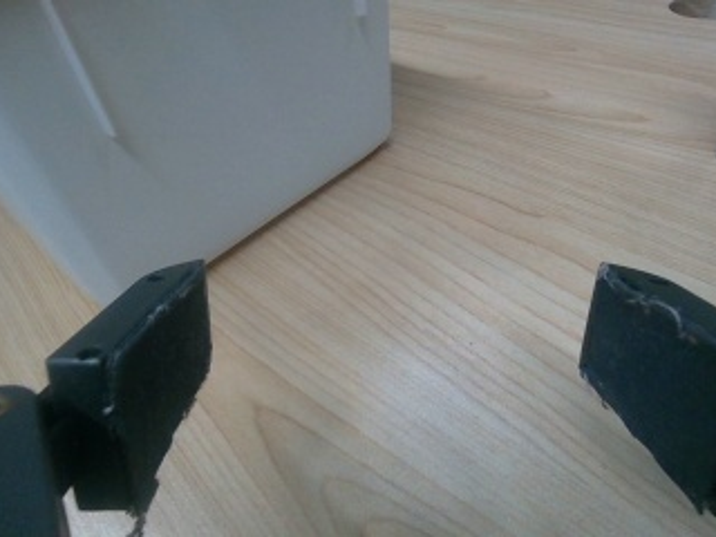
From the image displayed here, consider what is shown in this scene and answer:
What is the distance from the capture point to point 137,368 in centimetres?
6.8

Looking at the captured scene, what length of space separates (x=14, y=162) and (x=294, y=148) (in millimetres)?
96

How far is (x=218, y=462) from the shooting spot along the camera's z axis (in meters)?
0.135

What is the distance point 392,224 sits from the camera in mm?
201

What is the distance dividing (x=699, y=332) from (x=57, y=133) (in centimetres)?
14.9

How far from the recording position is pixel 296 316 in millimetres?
171

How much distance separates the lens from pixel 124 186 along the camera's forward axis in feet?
0.487

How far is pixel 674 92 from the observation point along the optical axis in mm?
251

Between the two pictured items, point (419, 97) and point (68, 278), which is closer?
point (68, 278)

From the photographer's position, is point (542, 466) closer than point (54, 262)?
Yes

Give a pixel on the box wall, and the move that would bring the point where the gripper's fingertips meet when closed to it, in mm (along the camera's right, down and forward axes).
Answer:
(155, 112), offset (-68, -53, 32)

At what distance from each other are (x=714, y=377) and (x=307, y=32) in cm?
16.0

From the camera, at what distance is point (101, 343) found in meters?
0.065

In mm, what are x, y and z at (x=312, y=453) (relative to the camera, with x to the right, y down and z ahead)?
(-13, 51, 134)

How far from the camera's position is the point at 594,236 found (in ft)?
0.601

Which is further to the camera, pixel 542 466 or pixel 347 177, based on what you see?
pixel 347 177

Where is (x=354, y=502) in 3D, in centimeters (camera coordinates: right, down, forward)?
(-0.1, 6.0, 12.4)

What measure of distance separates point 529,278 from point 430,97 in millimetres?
147
